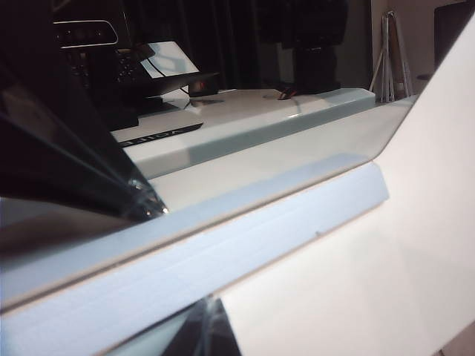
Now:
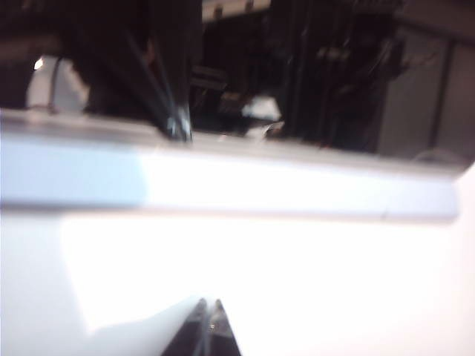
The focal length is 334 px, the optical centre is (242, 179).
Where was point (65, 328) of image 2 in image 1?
out of view
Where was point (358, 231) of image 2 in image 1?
out of view
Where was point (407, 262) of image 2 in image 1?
out of view
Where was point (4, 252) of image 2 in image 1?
out of view
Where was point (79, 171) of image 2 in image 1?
out of view
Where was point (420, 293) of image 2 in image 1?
out of view
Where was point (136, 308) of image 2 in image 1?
out of view
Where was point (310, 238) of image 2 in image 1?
out of view
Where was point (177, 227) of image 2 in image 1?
out of view
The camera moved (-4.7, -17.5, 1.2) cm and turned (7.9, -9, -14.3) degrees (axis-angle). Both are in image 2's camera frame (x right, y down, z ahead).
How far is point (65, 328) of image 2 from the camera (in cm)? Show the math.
Match in image 1: out of view, so can't triangulate
Estimated depth ≈ 11.0 cm
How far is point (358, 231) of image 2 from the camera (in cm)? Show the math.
Match in image 1: out of view, so can't triangulate
Estimated depth ≈ 15.6 cm
